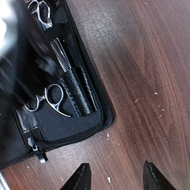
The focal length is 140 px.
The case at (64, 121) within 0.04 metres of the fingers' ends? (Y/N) N
